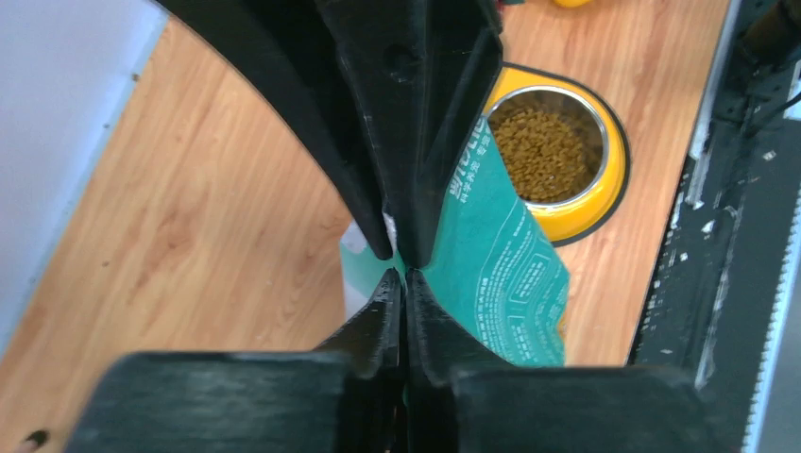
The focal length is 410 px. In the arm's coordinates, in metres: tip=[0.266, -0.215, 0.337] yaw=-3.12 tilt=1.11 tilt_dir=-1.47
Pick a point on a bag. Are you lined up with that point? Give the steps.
Bag: at (501, 274)
Spot straight below the gripper: (446, 304)
Offset right in the image ≈ 0.040 m
Offset up in the image ≈ 0.008 m
Image right, in the arm's axes = (cos(yaw), sin(yaw)) = (cos(-3.12), sin(-3.12)) = (-1.000, -0.022)
Image up, in the arm's axes = (-sin(yaw), cos(yaw)) = (0.022, -1.000)
Move = offset right × image right + offset up × image up = 0.040 × (-1.000, -0.022) + 0.008 × (0.022, -1.000) = (-0.040, -0.009) m
New position = tip + move = (0.266, -0.215) + (-0.040, -0.009) = (0.226, -0.224) m
Distance to move = √((-0.040)² + (-0.009)²) = 0.041 m
Lined up (within 0.02 m)? 0.041 ≥ 0.02, so no
